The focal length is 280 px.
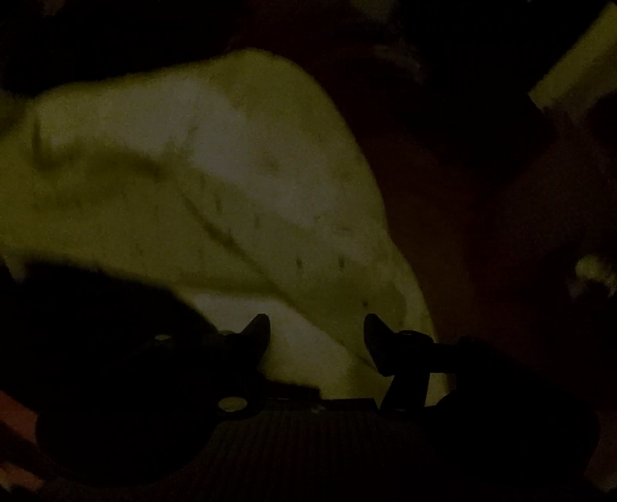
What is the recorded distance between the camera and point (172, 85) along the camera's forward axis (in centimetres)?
25.0

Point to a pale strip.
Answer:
(574,61)

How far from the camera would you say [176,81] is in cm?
25.2
